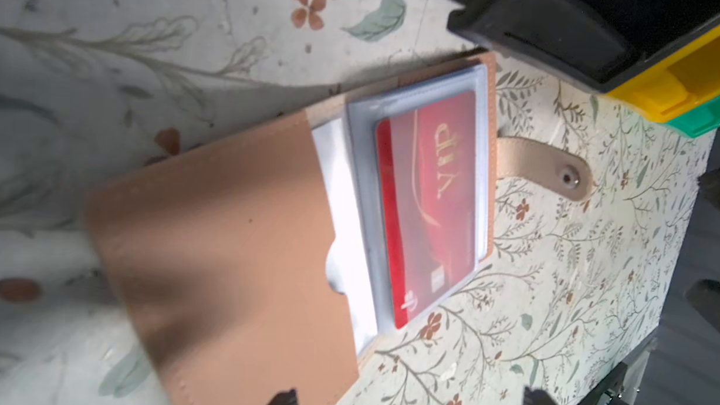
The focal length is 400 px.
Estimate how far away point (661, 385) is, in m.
0.72
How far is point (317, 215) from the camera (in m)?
0.13
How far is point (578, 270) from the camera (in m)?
0.34
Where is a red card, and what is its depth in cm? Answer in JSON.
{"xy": [425, 141], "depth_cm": 15.0}
